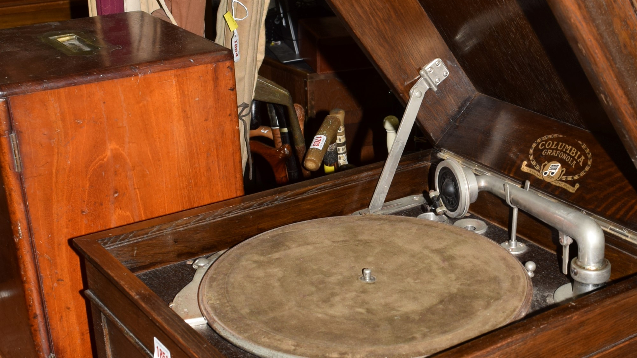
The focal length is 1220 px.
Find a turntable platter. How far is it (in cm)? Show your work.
Position in the image: (353, 307)
Opposite edges: (200, 302), (528, 285)
Apparent size = sqrt((528 - 200)**2 + (302 - 285)**2) = 328 px
True size ~ 25.5 cm
Distance = focal length * true size / apparent size = 1220 * 25.5 / 328 = 94.8 cm
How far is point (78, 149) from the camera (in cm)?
106.2
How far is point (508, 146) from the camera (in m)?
1.10
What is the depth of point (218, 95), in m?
1.13
